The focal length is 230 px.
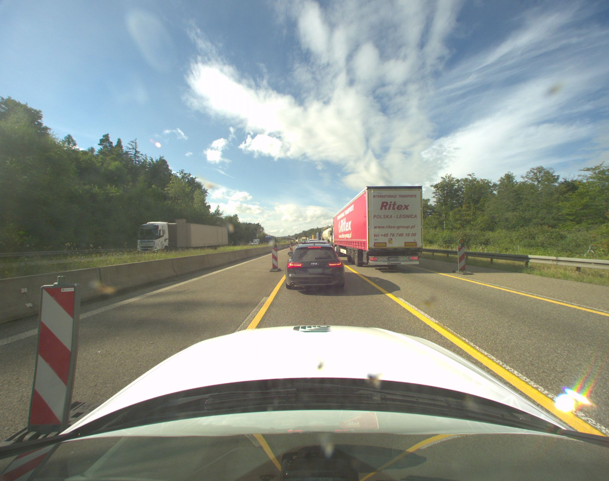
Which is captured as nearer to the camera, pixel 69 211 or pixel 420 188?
pixel 420 188

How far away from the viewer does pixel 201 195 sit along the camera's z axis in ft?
185

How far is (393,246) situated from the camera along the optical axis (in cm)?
1043

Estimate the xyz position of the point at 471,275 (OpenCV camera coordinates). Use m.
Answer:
(6.60, 1.46, 9.22)

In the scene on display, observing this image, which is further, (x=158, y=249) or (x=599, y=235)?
(x=158, y=249)

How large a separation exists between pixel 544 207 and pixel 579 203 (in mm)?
24017

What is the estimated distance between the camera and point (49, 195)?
22.4 meters

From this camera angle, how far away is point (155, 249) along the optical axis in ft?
88.6

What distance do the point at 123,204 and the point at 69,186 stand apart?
33.0 ft

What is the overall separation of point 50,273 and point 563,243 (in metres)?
28.0

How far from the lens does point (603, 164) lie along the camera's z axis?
29.7m

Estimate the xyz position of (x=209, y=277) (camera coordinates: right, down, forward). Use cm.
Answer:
(-436, 165, 999)

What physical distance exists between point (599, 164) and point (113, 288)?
51040mm

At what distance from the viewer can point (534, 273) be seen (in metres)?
9.55

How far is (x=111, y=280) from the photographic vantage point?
7.05 meters

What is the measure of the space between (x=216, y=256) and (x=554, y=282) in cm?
1594

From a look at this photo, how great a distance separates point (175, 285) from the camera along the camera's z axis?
26.3ft

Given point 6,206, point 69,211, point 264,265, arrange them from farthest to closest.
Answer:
point 69,211
point 6,206
point 264,265

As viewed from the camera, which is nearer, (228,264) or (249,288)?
(249,288)

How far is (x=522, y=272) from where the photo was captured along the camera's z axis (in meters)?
9.96

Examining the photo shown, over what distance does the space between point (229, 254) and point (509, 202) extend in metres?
65.9

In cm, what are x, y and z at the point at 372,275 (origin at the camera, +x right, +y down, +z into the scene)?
(279, 156, 988)

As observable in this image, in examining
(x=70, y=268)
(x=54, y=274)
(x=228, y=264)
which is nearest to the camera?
(x=54, y=274)
